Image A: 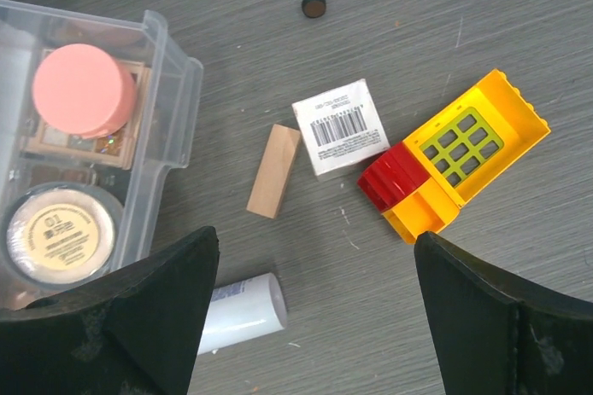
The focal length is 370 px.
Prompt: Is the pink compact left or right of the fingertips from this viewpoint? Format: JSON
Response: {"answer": "left"}

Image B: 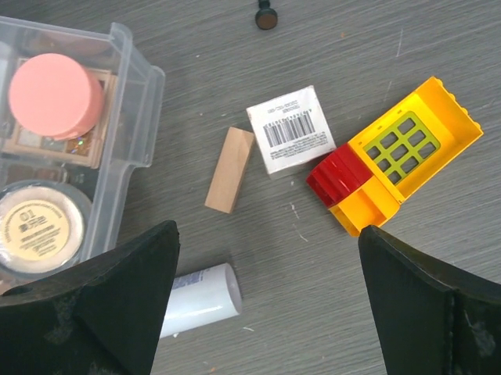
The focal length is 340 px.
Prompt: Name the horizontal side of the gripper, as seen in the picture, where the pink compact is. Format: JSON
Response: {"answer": "left"}

